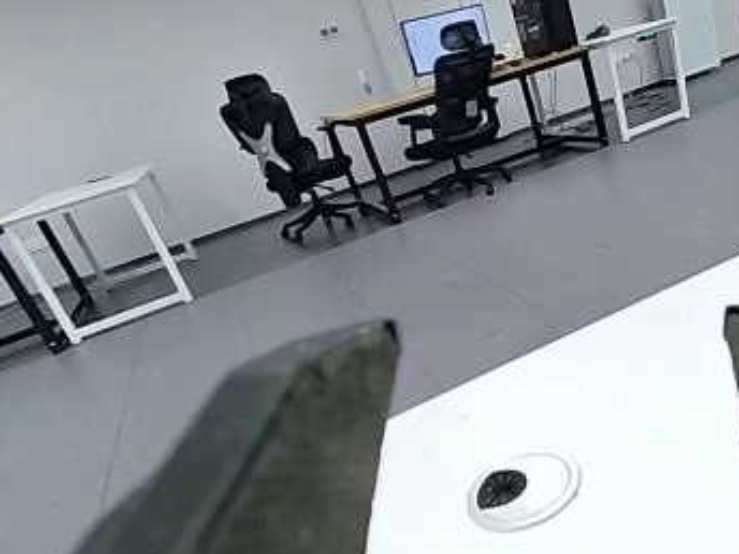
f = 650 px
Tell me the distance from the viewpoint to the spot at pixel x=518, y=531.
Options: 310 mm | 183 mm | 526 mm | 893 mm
310 mm
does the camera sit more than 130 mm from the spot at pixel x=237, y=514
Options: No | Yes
No
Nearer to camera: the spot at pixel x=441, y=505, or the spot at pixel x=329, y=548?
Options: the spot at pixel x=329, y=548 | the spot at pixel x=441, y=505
the spot at pixel x=329, y=548
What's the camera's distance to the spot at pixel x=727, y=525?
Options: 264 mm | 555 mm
264 mm
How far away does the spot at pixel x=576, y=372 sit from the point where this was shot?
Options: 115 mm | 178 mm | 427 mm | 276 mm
427 mm
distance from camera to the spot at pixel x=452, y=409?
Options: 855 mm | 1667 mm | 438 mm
438 mm
